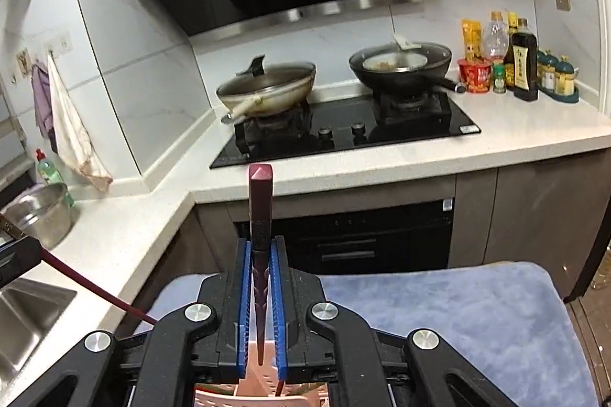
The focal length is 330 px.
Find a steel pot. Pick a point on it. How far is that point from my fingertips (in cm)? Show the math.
Where the fingertips would meet: at (264, 258), depth ≈ 12.9 cm
Steel pot: at (258, 91), depth ≈ 89.0 cm
Ahead = object depth - fingertip depth = 89.0 - 12.9 = 76.1 cm
Right of the fingertips ≈ -1.0 cm
Down from the fingertips ≈ -25.1 cm
Straight-line distance = sqrt(ahead^2 + right^2 + down^2) = sqrt(76.1^2 + (-1.0)^2 + (-25.1)^2) = 80.1 cm
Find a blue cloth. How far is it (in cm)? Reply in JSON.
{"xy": [502, 314], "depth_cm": 33.0}
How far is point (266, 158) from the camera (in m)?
0.881
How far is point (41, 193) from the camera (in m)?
0.847
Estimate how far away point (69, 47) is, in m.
0.716
